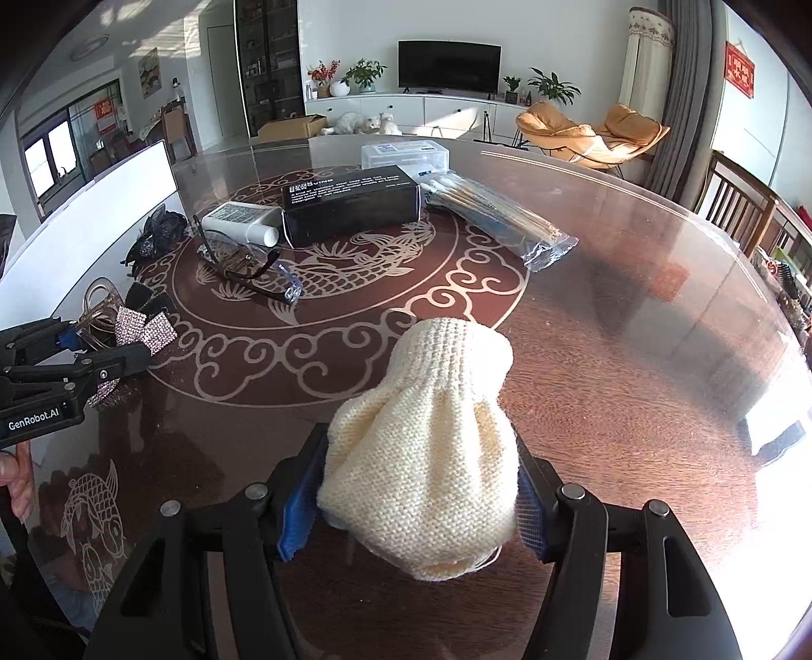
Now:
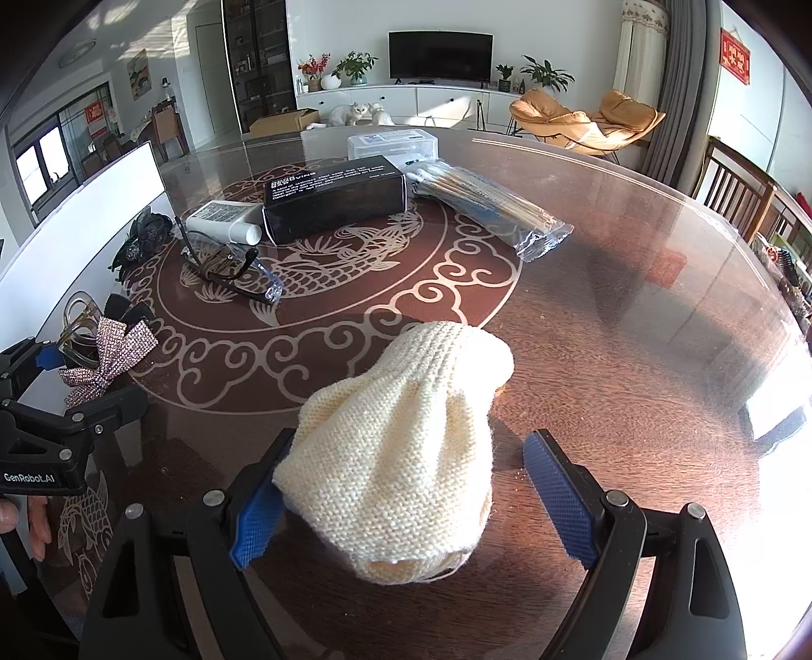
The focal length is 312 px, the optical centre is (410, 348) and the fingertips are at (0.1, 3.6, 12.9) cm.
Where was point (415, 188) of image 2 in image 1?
[428, 198]
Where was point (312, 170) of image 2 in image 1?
[328, 177]
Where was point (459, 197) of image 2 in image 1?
[470, 209]
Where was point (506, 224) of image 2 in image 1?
[514, 236]
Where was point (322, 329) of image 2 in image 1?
[340, 329]
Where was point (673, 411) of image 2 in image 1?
[670, 414]
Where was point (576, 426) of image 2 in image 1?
[579, 425]
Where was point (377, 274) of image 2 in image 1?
[393, 280]
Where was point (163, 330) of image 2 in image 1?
[179, 325]
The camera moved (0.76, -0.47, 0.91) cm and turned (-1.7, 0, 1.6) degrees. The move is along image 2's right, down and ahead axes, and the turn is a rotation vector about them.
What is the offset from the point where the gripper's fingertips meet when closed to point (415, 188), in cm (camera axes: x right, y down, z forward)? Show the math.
In image 1: (428, 198)
Lens distortion: small
With the camera's turn undone = (428, 198) rotated by (1.7, 0, -1.6) degrees = (424, 186)
Disparity in x = 424 - 415 = 9 px, too small to triangulate
Estimated depth ≈ 23.8 cm
Right of the camera ≈ 0.4 cm
Down from the camera ≈ -13.5 cm
Offset = (right, down, depth) - fingertips = (0.4, -13.5, 23.8) - (0.1, 3.6, 12.9) = (0.3, -17.1, 10.9) cm
If I closed now, would that point be between the fingertips? no
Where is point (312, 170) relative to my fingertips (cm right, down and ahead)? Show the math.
In image 1: (328, 177)
Lens distortion: too large to triangulate
Estimated depth ≈ 21.8 cm
Right of the camera ≈ -8.1 cm
Down from the camera ≈ -14.6 cm
Offset = (right, down, depth) - fingertips = (-8.1, -14.6, 21.8) - (0.1, 3.6, 12.9) = (-8.2, -18.2, 8.9) cm
If I closed now, would that point be between the fingertips? no
